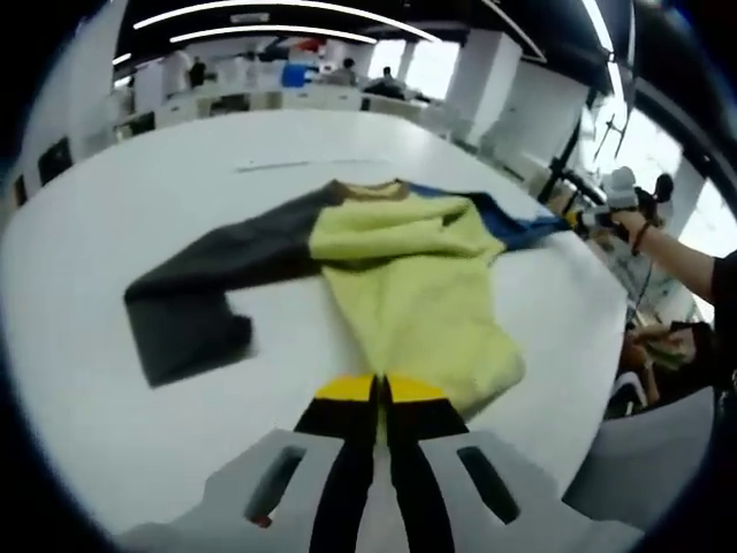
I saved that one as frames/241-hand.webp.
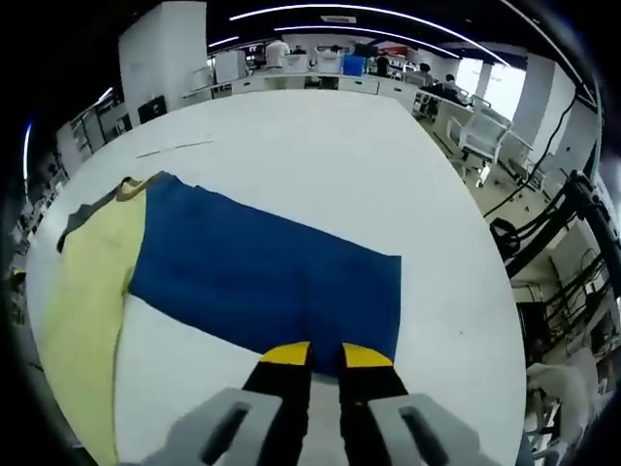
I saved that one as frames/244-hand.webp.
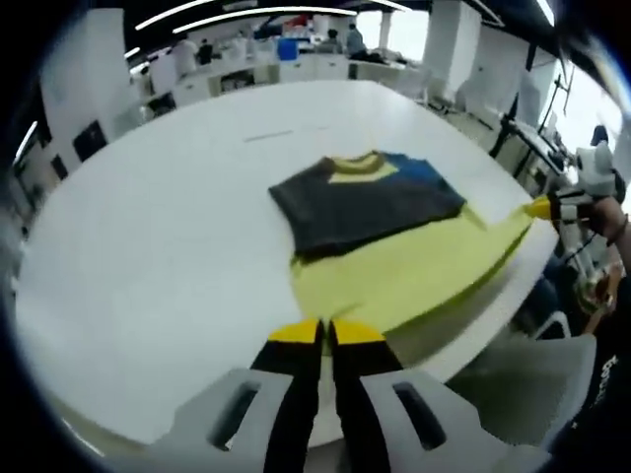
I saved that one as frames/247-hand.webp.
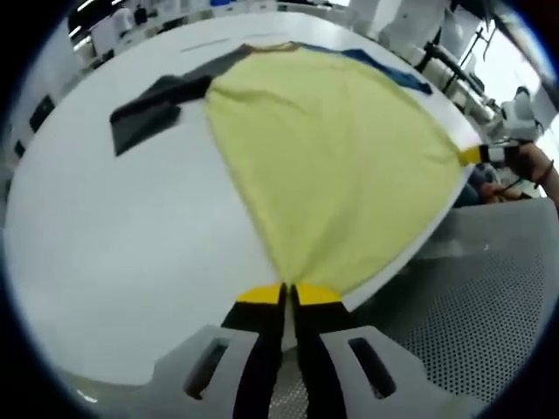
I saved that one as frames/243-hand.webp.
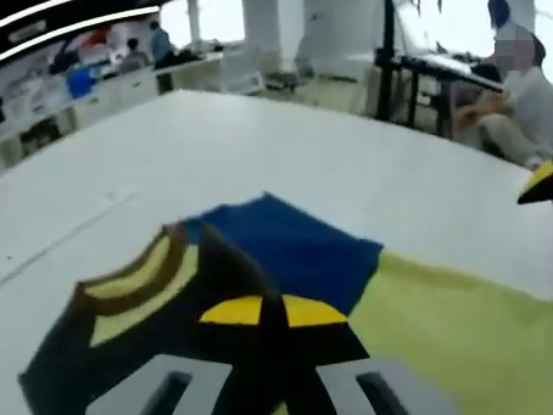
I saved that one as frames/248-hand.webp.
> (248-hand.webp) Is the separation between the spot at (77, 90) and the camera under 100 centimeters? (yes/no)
No.
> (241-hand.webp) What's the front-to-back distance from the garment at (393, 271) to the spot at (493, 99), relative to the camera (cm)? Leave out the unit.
289.0
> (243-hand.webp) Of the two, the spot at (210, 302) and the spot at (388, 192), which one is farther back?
spot at (388, 192)
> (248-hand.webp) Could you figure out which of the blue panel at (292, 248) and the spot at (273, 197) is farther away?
spot at (273, 197)
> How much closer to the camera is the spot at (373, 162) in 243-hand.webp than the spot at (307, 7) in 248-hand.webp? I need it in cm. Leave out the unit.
326.1
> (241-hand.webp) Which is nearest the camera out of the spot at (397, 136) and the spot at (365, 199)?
spot at (365, 199)
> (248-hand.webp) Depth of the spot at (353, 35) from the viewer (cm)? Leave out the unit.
335.3
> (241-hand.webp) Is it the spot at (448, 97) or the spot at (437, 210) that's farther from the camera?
spot at (448, 97)
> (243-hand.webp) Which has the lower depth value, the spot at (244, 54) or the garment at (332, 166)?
garment at (332, 166)
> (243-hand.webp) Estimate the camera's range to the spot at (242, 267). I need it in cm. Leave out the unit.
12.3
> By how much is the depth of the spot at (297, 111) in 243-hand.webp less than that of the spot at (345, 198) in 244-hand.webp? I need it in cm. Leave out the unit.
2.9
